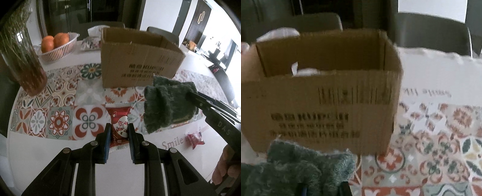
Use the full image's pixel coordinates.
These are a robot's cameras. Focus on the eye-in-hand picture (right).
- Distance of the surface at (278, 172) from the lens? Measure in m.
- 0.119 m
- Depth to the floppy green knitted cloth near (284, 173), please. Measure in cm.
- 11.8 cm
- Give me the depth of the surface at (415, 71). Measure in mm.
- 509 mm
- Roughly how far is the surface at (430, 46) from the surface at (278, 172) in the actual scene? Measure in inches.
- 27.7 in
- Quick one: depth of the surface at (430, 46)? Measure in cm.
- 68.2 cm
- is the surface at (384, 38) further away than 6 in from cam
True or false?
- true
